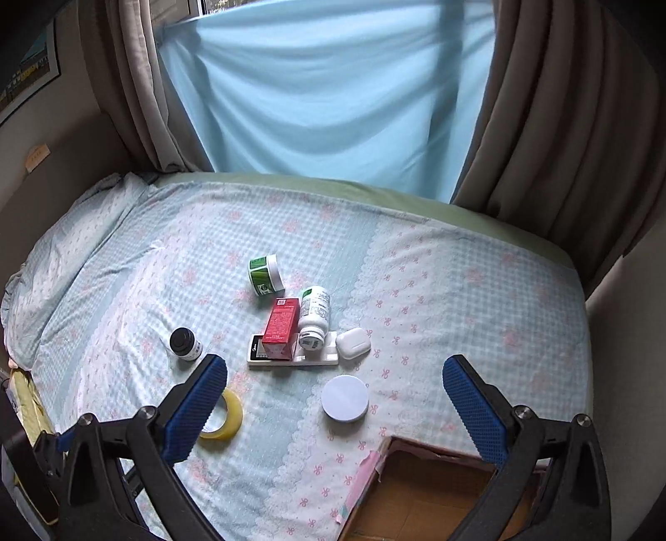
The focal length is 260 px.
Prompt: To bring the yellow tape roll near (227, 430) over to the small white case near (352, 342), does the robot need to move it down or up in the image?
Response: up

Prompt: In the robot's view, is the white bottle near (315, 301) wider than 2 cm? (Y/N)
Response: Y

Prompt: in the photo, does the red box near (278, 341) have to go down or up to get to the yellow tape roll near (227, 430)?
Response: down

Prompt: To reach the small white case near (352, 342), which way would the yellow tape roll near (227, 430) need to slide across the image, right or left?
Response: right

